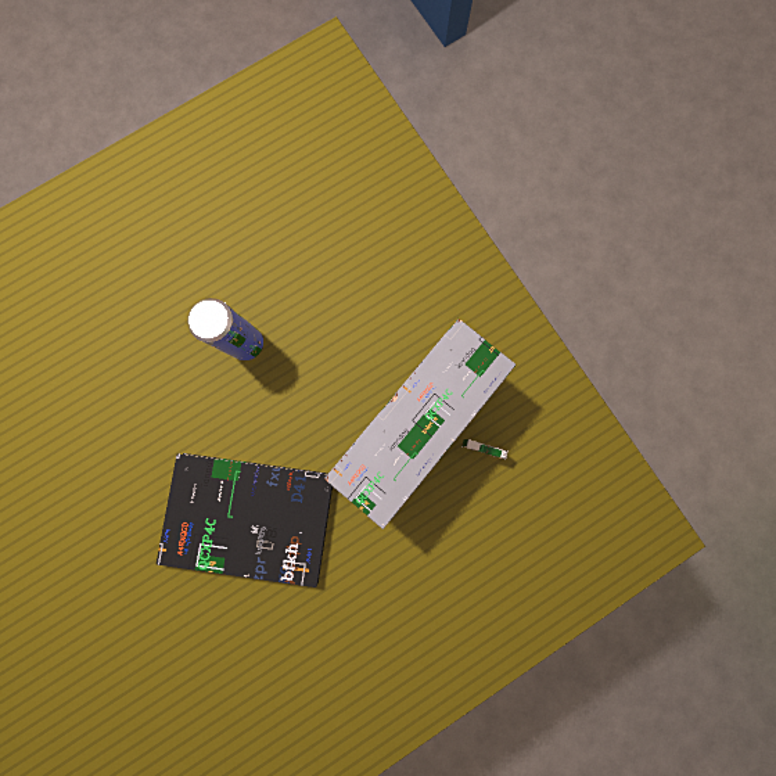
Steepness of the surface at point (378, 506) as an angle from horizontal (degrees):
0
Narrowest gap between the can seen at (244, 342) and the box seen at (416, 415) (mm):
197
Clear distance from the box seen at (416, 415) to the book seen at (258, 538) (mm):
6
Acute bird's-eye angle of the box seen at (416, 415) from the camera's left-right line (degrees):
50
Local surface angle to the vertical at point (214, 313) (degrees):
90
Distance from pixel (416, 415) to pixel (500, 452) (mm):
152
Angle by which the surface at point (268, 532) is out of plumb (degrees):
90
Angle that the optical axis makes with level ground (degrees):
84
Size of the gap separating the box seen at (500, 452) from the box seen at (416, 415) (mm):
24
